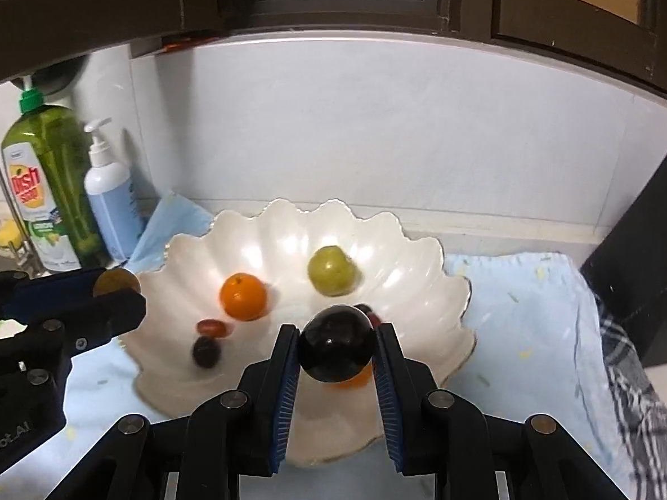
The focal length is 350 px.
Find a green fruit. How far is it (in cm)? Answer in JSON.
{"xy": [330, 269], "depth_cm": 32.6}
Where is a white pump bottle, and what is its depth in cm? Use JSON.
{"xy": [109, 191], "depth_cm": 33.6}
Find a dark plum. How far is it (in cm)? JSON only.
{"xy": [337, 346], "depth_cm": 10.8}
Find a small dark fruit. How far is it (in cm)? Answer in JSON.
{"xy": [206, 351], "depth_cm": 26.2}
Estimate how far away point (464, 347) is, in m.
0.219
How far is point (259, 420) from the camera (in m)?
0.074
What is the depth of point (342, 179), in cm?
38.1
